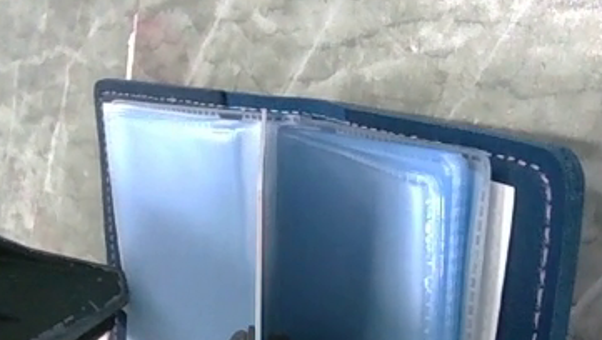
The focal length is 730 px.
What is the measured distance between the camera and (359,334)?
138mm

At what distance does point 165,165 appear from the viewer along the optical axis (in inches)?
7.29

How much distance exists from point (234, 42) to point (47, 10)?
0.089 meters

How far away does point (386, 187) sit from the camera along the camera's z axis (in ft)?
0.427

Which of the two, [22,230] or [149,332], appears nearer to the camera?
[149,332]

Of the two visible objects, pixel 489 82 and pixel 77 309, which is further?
pixel 77 309

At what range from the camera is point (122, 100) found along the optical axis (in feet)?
0.642

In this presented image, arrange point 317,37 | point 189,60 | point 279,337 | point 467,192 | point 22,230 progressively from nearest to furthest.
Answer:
point 467,192
point 279,337
point 317,37
point 189,60
point 22,230

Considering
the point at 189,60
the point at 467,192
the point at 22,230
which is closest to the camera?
the point at 467,192

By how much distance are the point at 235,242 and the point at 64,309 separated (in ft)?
0.190

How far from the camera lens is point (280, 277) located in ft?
0.513

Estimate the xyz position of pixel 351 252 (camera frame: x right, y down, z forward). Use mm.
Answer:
(10, 16, 140)

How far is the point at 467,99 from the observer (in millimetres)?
135

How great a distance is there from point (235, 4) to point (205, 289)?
0.069 metres

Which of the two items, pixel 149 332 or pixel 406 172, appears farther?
pixel 149 332

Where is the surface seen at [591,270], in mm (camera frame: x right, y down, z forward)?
(49, 17, 121)

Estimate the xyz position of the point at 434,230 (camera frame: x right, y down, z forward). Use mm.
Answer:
(22, 10, 121)

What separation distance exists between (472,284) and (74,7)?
15.8 cm

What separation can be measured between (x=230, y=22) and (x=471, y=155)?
0.080 m

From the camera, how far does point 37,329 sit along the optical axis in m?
0.183

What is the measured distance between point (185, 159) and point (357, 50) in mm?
52

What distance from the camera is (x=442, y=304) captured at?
12.2 centimetres

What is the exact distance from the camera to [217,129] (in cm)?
16.7
